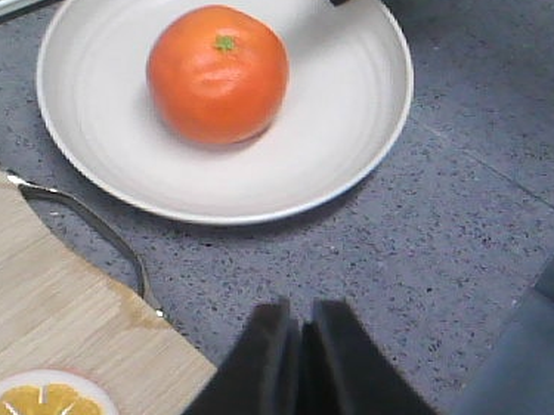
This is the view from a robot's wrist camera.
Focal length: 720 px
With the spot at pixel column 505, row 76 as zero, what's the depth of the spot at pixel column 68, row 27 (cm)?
-7.8 cm

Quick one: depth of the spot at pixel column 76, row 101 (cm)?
38.8 cm

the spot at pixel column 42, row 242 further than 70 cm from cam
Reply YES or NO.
NO

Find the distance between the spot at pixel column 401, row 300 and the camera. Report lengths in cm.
34.9 cm

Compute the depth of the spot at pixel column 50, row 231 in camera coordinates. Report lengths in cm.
34.4 cm

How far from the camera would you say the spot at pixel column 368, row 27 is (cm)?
44.9 cm

